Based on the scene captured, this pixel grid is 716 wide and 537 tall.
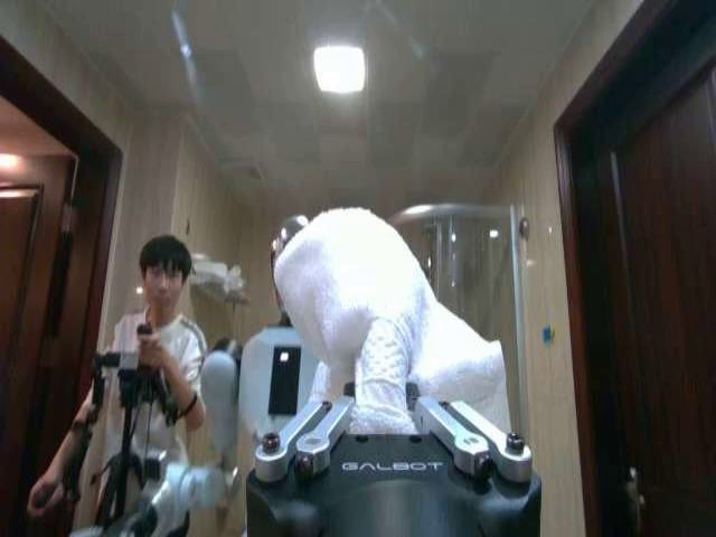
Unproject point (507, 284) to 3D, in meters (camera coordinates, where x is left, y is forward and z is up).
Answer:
(-0.851, 2.156, -0.066)

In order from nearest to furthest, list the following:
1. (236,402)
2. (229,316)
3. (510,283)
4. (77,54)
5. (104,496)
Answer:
(236,402), (104,496), (77,54), (510,283), (229,316)

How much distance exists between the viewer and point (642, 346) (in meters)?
1.271

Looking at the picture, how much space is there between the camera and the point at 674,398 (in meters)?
1.141

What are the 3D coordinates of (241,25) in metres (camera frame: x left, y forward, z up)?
(0.530, 1.569, 0.792)

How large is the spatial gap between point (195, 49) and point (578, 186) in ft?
5.837

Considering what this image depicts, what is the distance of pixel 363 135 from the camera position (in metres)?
2.201

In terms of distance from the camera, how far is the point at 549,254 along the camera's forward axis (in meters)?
1.761

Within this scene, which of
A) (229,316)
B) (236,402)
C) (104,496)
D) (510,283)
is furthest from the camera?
(229,316)

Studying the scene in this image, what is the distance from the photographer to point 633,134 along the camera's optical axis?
133.6 cm

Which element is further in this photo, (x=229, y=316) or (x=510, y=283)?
(x=229, y=316)

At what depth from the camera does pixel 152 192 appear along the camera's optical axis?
1.951 meters

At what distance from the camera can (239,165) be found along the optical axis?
96.99 inches

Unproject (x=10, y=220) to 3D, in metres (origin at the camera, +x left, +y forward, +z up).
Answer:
(1.741, 1.781, 0.176)

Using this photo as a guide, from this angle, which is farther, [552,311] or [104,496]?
[552,311]

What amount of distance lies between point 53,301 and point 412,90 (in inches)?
75.98

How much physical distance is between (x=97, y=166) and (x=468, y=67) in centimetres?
191.0

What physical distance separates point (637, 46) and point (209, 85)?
182.8cm

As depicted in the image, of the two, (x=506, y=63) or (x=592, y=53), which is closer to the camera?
(x=592, y=53)

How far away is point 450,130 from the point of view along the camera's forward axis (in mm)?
2155

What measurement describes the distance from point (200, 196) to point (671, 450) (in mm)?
2389

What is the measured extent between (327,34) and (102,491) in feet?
5.479

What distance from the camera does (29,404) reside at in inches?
64.34
